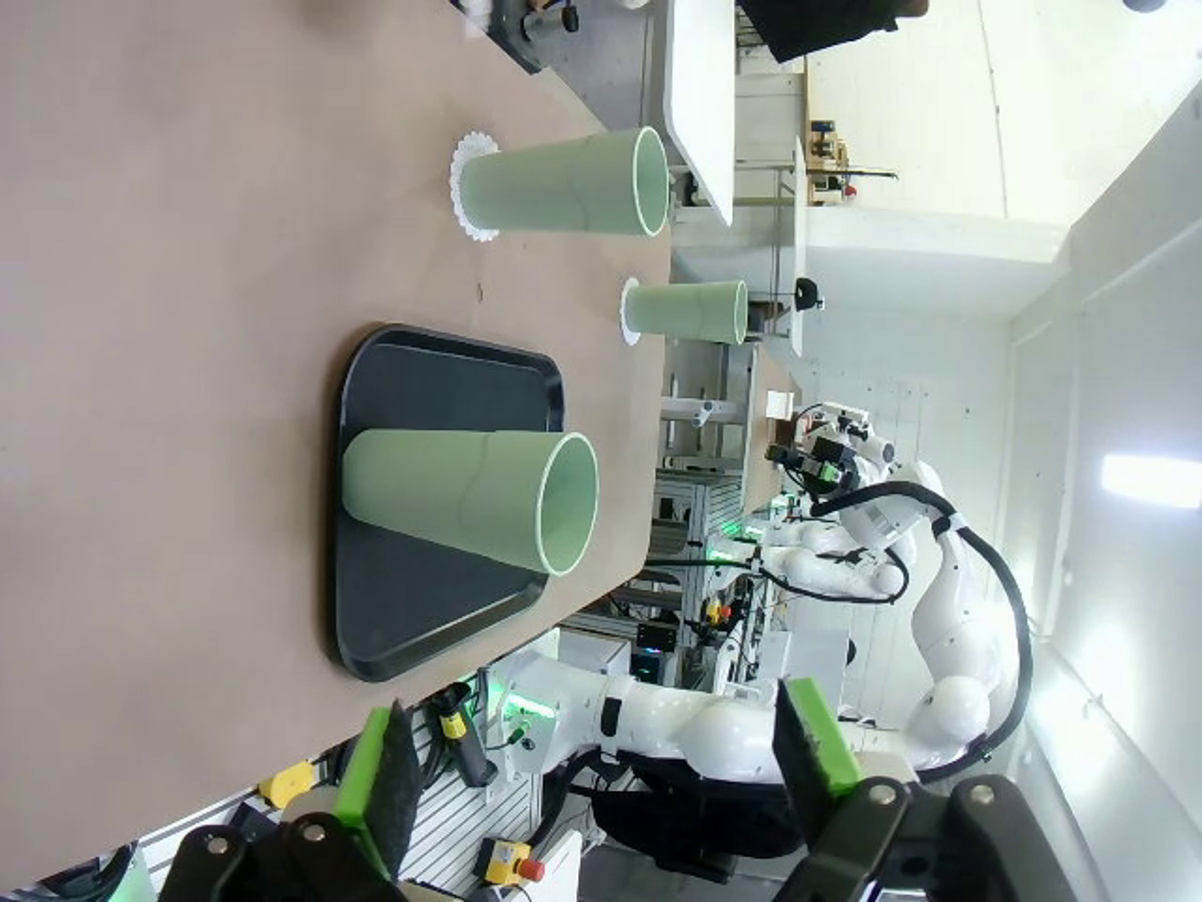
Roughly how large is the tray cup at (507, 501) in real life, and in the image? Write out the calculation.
Actual size ~ 17.1 cm
Edge pixels: (342, 494), (597, 506)
Apparent size = sqrt((597 - 342)**2 + (506 - 494)**2) = 255 px
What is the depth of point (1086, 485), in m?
3.047
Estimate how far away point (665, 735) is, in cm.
92.3
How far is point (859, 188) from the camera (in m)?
3.918
